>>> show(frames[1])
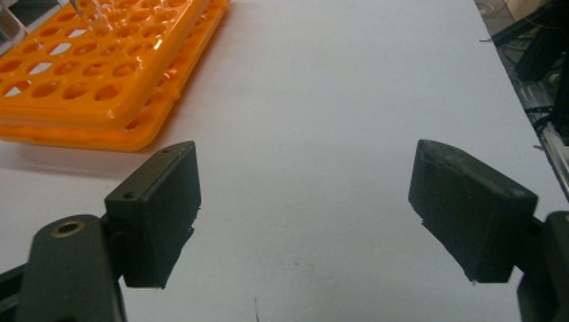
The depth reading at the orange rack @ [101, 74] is 19 cm.
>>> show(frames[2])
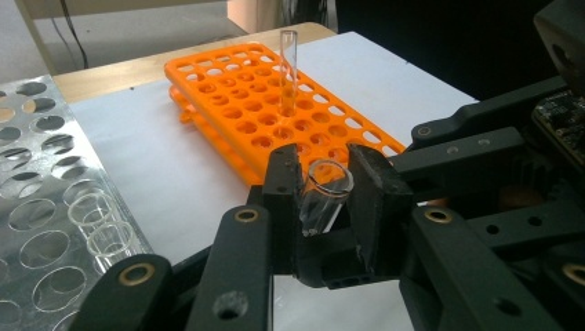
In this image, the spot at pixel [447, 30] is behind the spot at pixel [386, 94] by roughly 57 cm.
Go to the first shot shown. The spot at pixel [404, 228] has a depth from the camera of 16 cm.
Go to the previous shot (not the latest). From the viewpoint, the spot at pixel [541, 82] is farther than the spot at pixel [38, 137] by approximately 93 cm.
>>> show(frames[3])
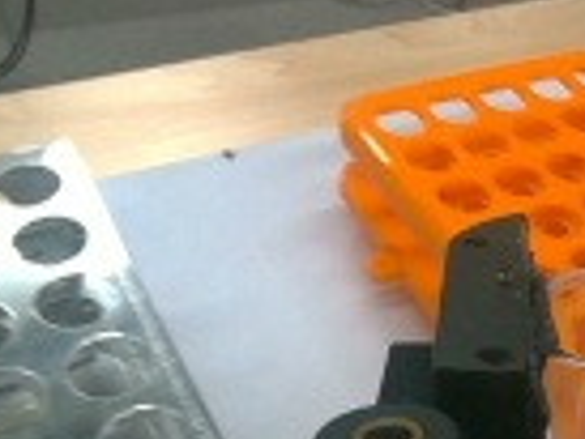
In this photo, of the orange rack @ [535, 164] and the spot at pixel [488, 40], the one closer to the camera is the orange rack @ [535, 164].
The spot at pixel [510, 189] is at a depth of 32 cm.
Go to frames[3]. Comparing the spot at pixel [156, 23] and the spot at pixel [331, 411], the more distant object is the spot at pixel [156, 23].
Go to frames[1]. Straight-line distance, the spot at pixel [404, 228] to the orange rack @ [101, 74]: 21 cm.
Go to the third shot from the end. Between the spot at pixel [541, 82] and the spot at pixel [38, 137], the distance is 152 cm.
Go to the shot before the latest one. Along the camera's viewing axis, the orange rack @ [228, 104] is 27 cm out.
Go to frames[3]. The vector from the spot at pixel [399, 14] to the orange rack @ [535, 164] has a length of 161 cm.
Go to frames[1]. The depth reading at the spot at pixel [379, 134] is 20 cm.
